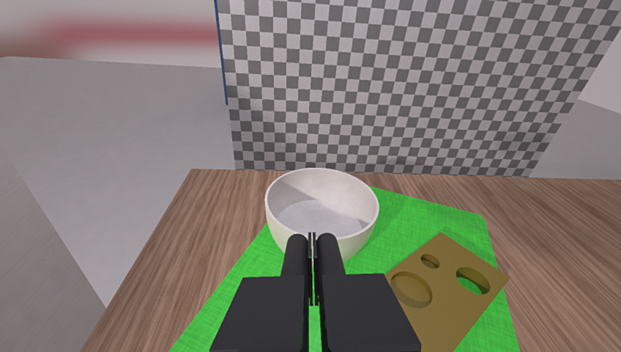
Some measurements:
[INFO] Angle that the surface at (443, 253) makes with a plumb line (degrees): 90°
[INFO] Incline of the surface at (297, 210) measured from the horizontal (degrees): 0°
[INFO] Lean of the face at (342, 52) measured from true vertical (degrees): 0°
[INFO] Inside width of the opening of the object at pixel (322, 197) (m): 0.131 m
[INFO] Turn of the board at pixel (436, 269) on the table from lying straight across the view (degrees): 37°
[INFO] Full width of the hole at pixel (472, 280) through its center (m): 0.033 m
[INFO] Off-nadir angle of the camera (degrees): 57°
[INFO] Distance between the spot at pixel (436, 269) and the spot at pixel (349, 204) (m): 0.135 m
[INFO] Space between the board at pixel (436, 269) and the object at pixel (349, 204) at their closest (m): 0.037 m
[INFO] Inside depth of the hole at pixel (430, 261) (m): 0.011 m
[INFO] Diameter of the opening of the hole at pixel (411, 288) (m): 0.041 m
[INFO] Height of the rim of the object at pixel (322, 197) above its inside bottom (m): 0.050 m
